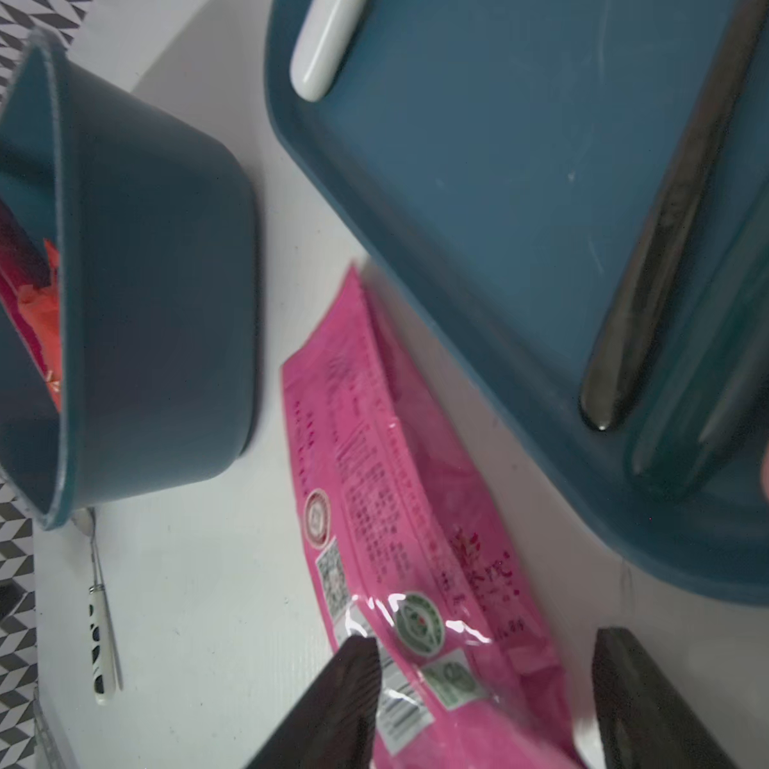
gripper tip distance to the flat teal tray at (479, 166) (inches) = 4
